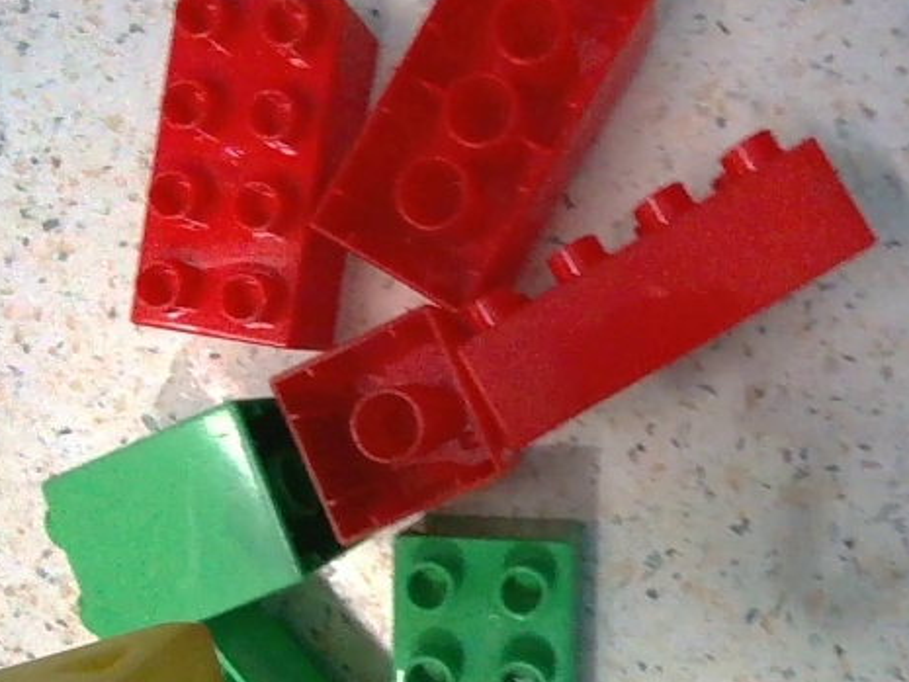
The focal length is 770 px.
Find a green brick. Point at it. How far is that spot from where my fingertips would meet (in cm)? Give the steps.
Where the fingertips would meet: pixel (565, 661), depth ≈ 9.3 cm
Green brick: pixel (196, 520), depth ≈ 12.6 cm
Forward = object depth - fingertip depth = 12.6 - 9.3 = 3.3 cm
Right of the fingertips ≈ -6.1 cm
Down from the fingertips ≈ -1.1 cm
Distance = sqrt(forward^2 + right^2 + down^2) = sqrt(3.3^2 + (-6.1)^2 + (-1.1)^2) = 7.0 cm
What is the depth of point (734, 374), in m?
0.145
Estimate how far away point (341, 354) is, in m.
0.130
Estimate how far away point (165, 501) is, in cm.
12.7
